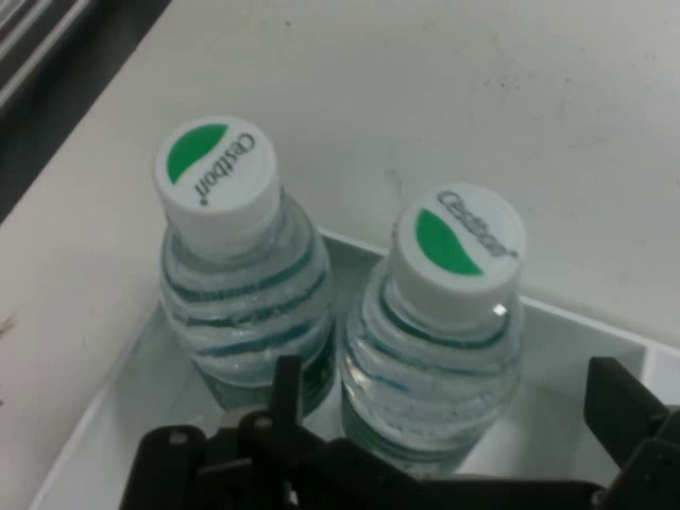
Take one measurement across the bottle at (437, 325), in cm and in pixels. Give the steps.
Physical size ≈ 5.4 cm
Endpoints: (365, 287), (519, 369)
Size in pixels = √((519 - 365)² + (369 - 287)²) = 174 px
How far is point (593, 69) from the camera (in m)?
0.415
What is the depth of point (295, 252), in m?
0.194
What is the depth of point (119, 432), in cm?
26.3
